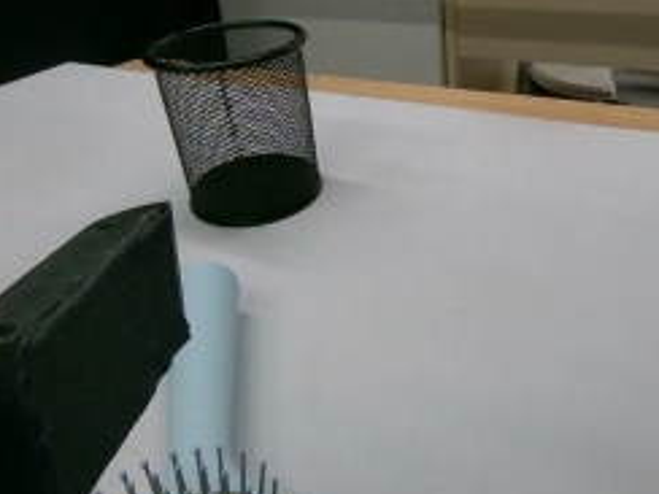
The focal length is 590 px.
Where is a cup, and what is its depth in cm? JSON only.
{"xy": [225, 66], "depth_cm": 28.8}
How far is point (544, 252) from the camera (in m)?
0.29
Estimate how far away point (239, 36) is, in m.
0.36
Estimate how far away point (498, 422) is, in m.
0.21
